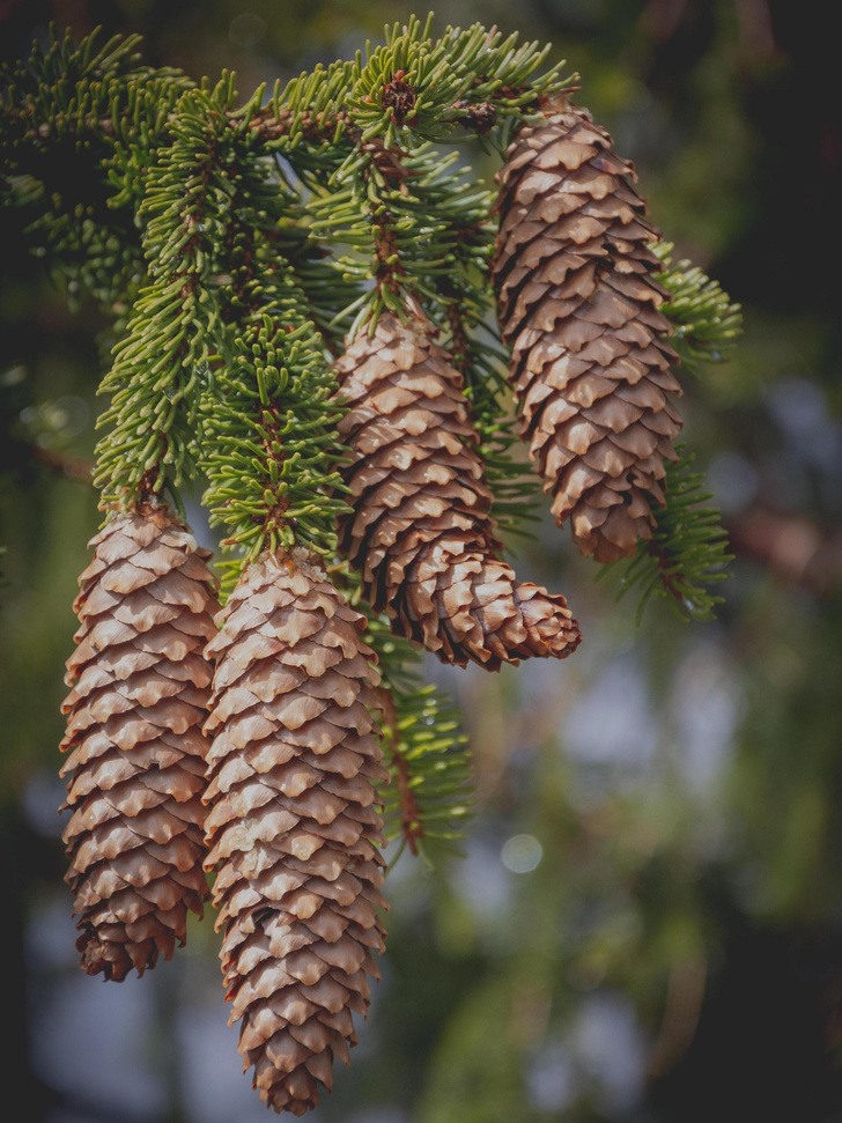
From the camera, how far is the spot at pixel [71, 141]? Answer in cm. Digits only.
34.5
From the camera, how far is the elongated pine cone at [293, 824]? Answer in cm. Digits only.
26.7
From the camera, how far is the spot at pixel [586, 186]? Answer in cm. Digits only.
30.1
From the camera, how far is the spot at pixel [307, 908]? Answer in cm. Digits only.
26.2
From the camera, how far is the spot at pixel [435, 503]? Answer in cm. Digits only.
28.7
